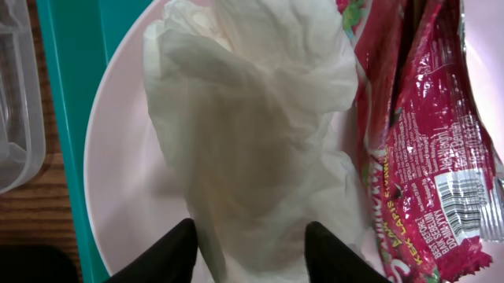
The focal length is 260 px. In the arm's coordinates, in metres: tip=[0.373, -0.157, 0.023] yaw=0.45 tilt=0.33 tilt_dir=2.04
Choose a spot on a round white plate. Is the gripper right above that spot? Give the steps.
Round white plate: pixel (137, 209)
Where the gripper would land: (250, 232)
Gap right in the picture ≈ -0.050 m
Gap up in the picture ≈ 0.002 m
Picture right, in the arm's axes = (cos(yaw), sin(yaw)) = (cos(0.45), sin(0.45)) = (0.900, 0.435)
Picture up, in the arm's axes = (-sin(yaw), cos(yaw)) = (-0.435, 0.900)
Move = gap right × picture right + gap up × picture up = -0.050 × (0.900, 0.435) + 0.002 × (-0.435, 0.900) = (-0.046, -0.020) m
Goal = tip + move = (0.373, -0.157) + (-0.046, -0.020) = (0.327, -0.177) m
Distance to move = √((-0.046)² + (-0.020)²) = 0.050 m
Lined up (within 0.02 m)? 0.050 ≥ 0.02, so no
